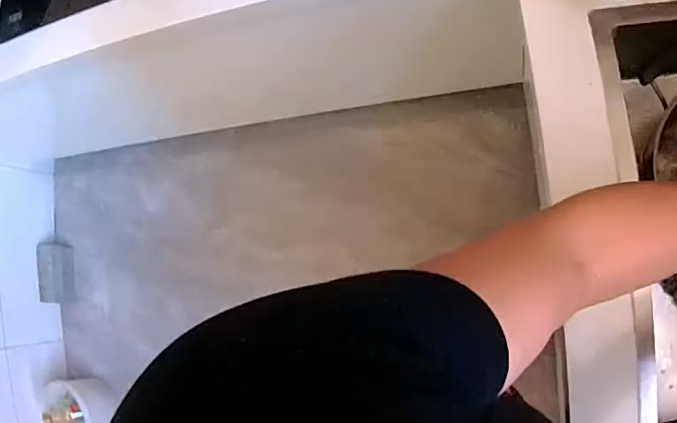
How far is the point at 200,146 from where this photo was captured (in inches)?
59.99

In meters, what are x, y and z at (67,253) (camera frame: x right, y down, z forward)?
(-0.936, 0.172, 1.696)

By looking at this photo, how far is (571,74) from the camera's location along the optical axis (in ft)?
1.748

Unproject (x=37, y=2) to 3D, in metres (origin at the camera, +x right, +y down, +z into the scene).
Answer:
(-0.631, -0.395, 0.919)

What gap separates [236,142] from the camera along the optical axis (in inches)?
59.68

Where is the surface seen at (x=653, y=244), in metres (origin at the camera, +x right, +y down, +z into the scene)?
(0.220, 0.030, 0.334)

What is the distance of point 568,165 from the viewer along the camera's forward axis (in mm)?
531

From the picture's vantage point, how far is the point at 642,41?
58.5 cm

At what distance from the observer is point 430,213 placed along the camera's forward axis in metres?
1.334

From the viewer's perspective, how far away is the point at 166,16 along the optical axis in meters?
0.646

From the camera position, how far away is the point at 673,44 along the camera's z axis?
579mm

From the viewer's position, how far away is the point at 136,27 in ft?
2.181
